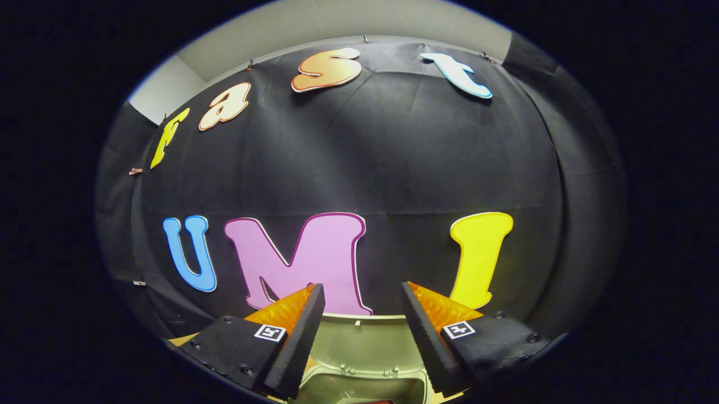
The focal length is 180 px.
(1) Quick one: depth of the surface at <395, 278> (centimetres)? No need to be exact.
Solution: approx. 32cm
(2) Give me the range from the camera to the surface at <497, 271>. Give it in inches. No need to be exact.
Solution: approx. 12in
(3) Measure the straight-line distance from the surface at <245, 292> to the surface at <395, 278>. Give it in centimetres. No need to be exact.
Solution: approx. 40cm
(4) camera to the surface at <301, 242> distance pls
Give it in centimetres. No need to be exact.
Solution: approx. 33cm
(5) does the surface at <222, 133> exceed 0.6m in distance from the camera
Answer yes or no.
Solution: no
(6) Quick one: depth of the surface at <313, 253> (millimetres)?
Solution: approx. 331mm
